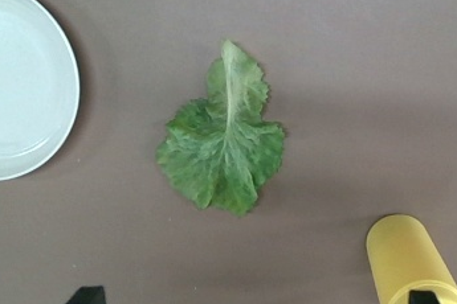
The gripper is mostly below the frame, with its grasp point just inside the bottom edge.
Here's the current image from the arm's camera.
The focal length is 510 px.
What's the z-distance of the leaf from the camera?
Its depth is about 503 millimetres.

Exercise: find the lateral displacement from the fingertips to the leaf.
60 millimetres left, roughly.

